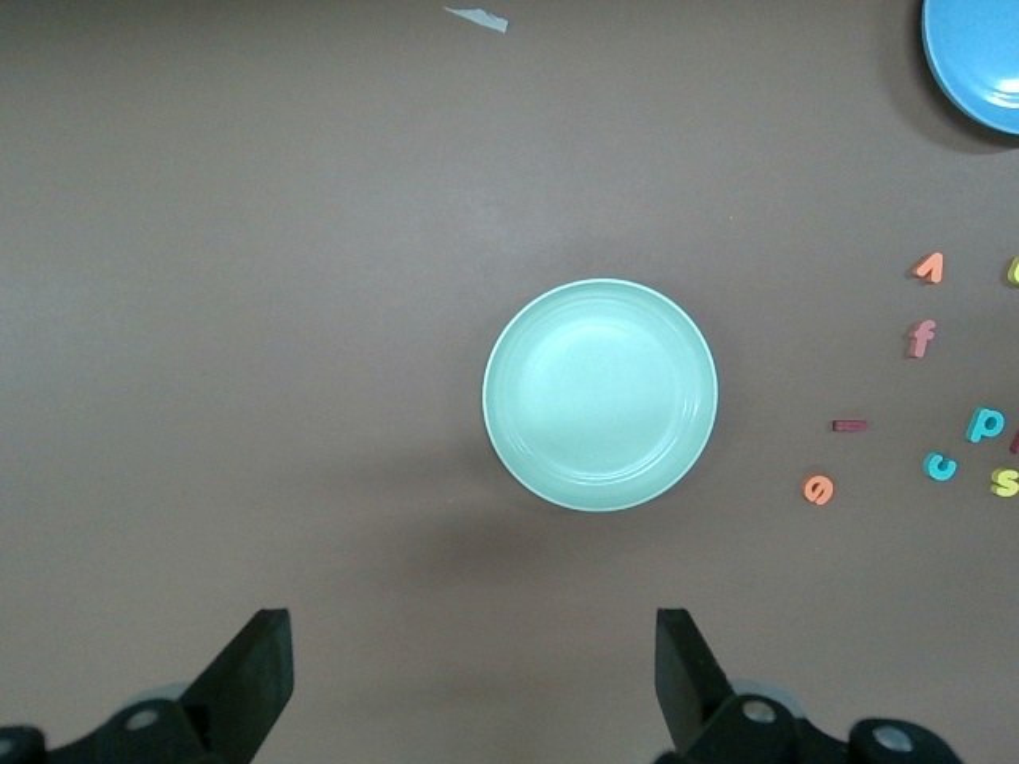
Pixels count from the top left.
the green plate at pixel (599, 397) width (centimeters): 20
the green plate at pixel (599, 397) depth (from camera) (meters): 0.54
